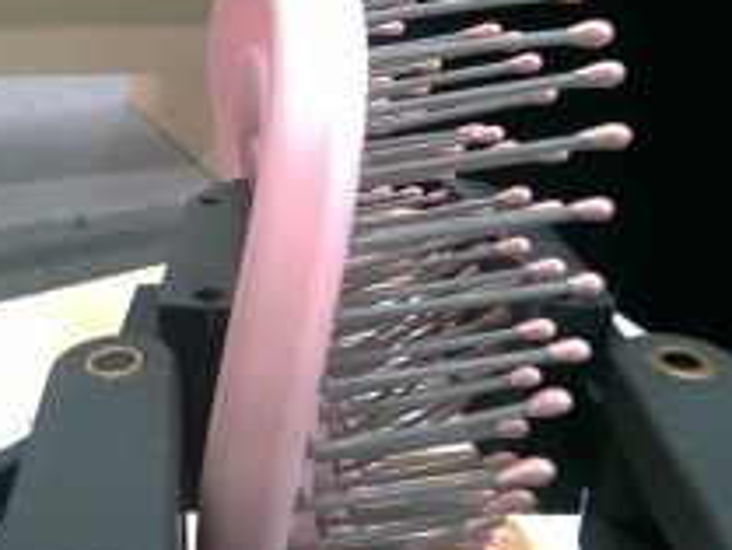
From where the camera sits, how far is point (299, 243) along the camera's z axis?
67mm

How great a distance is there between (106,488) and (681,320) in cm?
126.9

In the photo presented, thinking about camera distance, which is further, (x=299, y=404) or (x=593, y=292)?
(x=593, y=292)

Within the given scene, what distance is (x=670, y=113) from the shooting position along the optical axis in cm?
116.2

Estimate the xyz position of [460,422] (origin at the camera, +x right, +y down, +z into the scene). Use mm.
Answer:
(10, 16, 84)

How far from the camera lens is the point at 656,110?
1.17 meters

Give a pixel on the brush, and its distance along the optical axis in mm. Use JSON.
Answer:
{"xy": [285, 250], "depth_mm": 67}

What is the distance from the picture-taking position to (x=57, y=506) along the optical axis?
5.5 cm

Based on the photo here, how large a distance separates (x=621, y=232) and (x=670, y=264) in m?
0.09

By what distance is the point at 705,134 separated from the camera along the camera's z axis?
113.8cm

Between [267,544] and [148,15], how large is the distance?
5.393ft

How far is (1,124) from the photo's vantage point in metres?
1.89

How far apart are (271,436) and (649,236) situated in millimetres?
1240

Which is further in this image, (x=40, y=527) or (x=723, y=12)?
(x=723, y=12)

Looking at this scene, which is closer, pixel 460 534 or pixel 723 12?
pixel 460 534

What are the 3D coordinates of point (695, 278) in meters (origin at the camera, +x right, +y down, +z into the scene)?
(0.482, 0.003, 1.196)

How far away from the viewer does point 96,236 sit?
1.61 metres

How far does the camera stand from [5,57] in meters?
1.38
